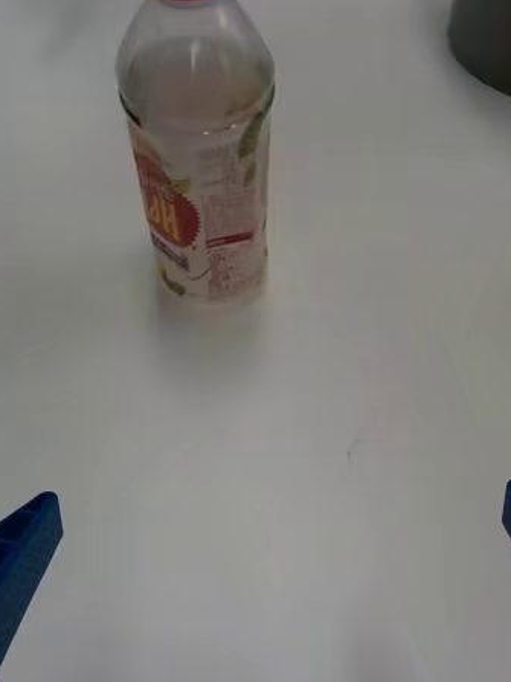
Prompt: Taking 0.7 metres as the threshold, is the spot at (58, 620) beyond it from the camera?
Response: no

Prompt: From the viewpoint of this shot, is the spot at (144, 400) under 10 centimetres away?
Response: no

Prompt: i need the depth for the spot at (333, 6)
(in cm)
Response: 53 centimetres

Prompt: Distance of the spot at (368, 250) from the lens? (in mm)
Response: 392 millimetres

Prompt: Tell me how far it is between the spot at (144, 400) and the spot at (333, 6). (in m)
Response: 0.40 metres

